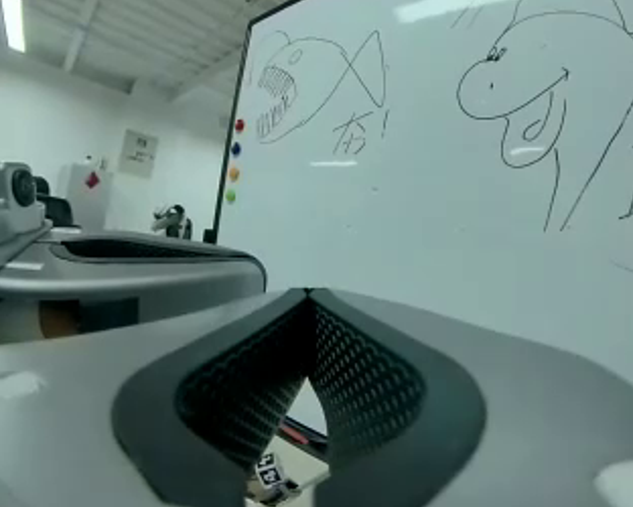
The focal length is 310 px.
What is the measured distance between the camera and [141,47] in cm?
256.7

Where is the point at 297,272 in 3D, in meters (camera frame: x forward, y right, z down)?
(0.574, -0.035, 0.035)

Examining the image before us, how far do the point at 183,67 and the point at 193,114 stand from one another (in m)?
0.797

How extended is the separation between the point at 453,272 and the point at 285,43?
2.025 feet

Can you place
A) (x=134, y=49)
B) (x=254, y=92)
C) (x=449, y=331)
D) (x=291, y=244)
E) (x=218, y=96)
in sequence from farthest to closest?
(x=218, y=96) > (x=134, y=49) > (x=254, y=92) > (x=291, y=244) > (x=449, y=331)

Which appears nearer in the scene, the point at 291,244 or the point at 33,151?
the point at 291,244

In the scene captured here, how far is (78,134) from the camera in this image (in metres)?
2.914

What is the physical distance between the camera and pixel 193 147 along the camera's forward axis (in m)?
3.863

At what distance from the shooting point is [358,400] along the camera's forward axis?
98 mm

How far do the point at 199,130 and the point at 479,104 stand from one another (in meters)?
4.223

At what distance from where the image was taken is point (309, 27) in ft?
1.826

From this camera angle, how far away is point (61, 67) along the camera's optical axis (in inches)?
100.59

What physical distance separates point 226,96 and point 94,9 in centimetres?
203.8

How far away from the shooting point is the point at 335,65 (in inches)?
20.15

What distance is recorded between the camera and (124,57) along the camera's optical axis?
2.808 m

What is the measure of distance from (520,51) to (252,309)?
18.33 inches

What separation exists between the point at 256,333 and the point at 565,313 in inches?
15.21

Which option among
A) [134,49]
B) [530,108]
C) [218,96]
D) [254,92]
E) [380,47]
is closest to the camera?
[530,108]

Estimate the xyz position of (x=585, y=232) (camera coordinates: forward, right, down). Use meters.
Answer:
(0.298, 0.312, -0.002)

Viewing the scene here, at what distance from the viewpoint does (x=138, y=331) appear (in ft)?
0.264

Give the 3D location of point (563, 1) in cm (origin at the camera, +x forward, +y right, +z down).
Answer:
(25.7, 35.8, -31.8)

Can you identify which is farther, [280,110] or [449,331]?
[280,110]

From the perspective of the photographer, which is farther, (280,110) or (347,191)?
(280,110)
